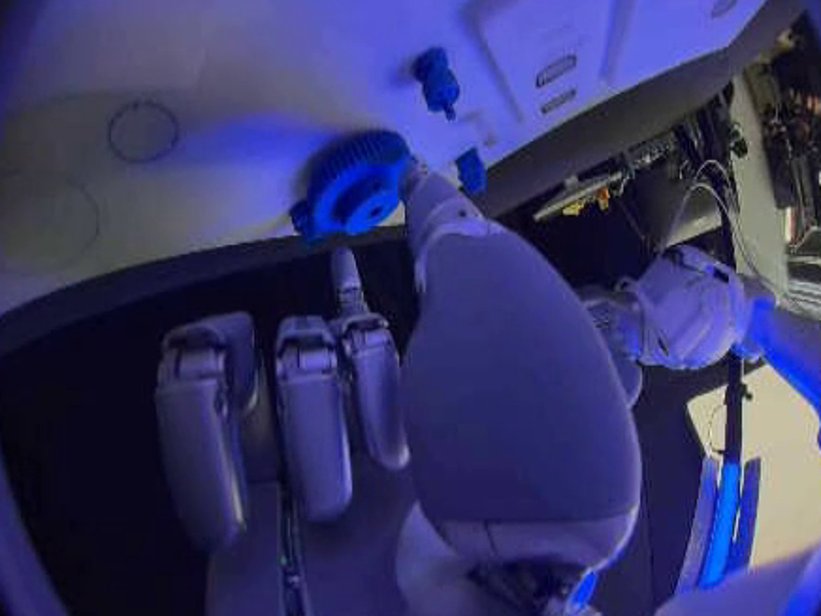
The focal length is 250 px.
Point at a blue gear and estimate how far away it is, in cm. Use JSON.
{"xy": [353, 187], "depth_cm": 12.0}
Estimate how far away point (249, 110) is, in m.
0.065
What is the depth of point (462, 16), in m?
0.067
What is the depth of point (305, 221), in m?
0.140
